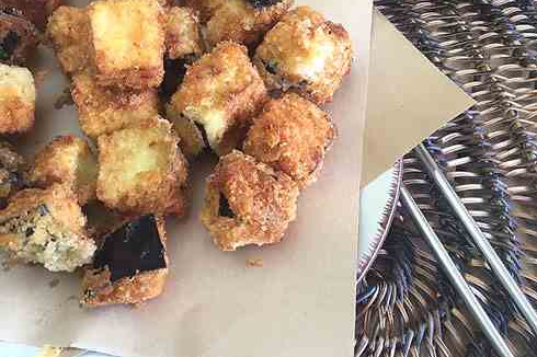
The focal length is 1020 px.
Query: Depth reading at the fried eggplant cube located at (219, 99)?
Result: Roughly 34.6 cm
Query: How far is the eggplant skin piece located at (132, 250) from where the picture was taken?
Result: Roughly 31.8 cm
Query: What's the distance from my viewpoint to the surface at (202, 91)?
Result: Roughly 34.7 cm
